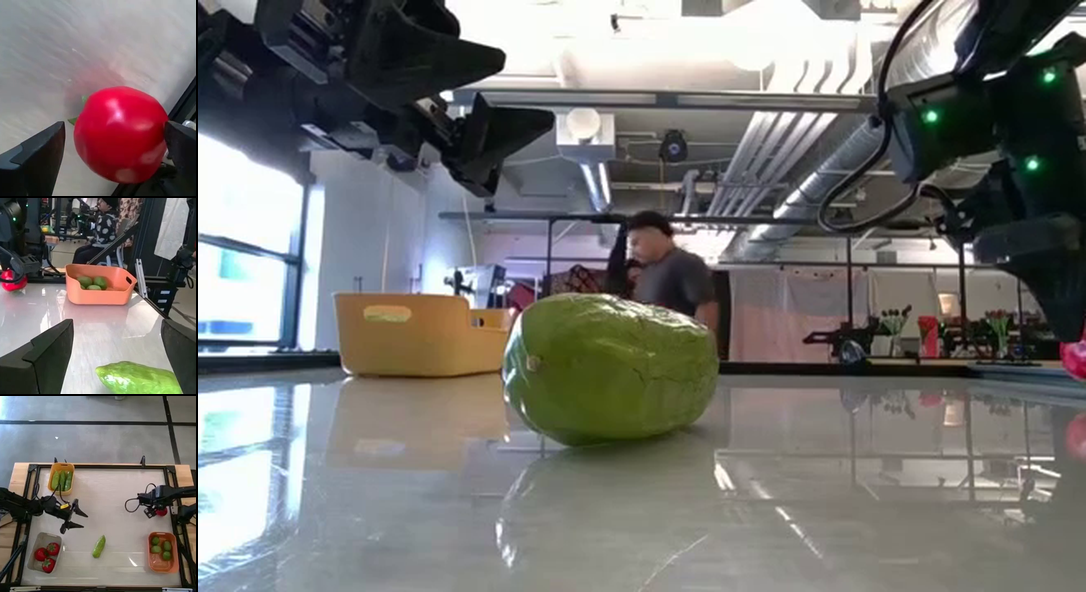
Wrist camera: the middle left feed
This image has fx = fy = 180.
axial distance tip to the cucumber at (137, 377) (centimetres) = 9
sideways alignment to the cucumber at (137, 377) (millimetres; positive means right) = 37
